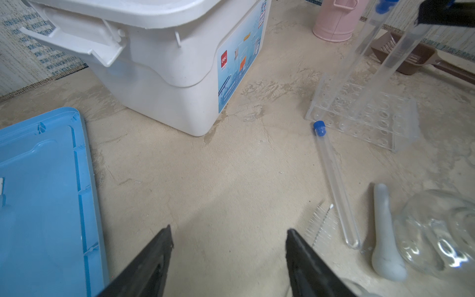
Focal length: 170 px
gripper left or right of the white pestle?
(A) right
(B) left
(B)
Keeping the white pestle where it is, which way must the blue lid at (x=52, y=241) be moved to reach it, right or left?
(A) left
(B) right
(B)
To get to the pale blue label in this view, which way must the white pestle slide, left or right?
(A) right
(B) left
(B)
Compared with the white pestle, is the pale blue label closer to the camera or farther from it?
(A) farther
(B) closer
(A)
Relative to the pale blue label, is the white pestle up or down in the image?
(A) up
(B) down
(B)
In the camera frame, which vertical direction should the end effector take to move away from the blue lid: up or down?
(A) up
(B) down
(A)
